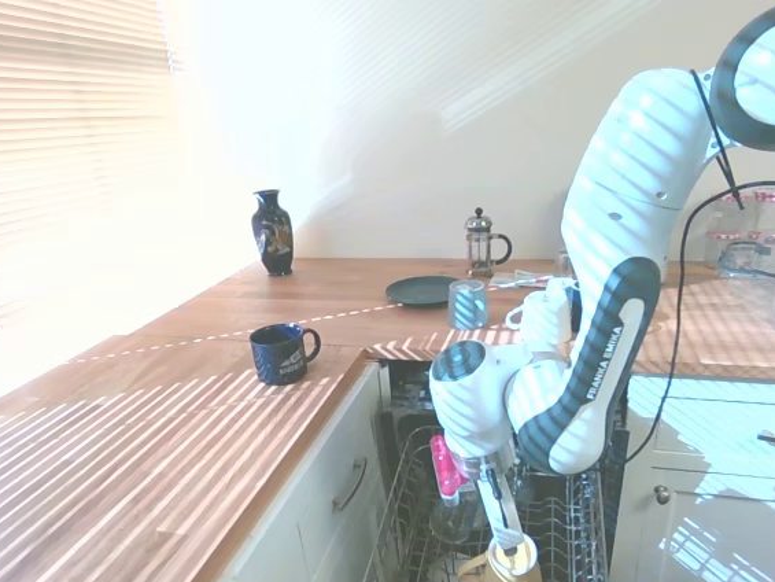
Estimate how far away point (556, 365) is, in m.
0.645
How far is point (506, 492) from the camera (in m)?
0.691
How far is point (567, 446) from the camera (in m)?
0.575
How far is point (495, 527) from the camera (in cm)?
68.5
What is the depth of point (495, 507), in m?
0.680
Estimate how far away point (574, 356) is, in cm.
55.9
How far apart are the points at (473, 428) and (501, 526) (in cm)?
13.6
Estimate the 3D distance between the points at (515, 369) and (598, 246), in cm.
18.7
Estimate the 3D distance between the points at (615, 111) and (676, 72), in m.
0.058
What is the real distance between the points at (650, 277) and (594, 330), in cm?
7.1
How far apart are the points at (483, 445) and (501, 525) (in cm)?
10.3
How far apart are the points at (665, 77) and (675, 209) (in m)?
0.121
